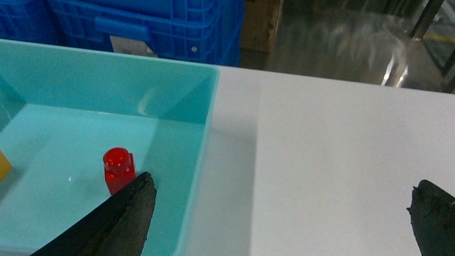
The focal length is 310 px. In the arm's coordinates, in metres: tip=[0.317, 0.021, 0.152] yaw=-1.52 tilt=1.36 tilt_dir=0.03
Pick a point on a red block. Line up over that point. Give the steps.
Red block: pixel (118, 168)
Going straight down, the gripper lands: below the image
Error right in the image ~ -0.130 m
Error up in the image ~ 0.143 m
Image right, in the arm's axes = (cos(yaw), sin(yaw)) = (cos(-1.52), sin(-1.52)) = (0.051, -0.999)
Image up, in the arm's axes = (-sin(yaw), cos(yaw)) = (0.999, 0.051)
Move = error right * image right + error up * image up = -0.130 * (0.051, -0.999) + 0.143 * (0.999, 0.051) = (0.136, 0.137) m
New position = tip + move = (0.317, 0.021) + (0.136, 0.137) = (0.453, 0.158) m
Length of the move = sqrt(0.136**2 + 0.137**2) = 0.193 m
Lined up before the move (within 0.02 m)? 0.193 >= 0.02, so no
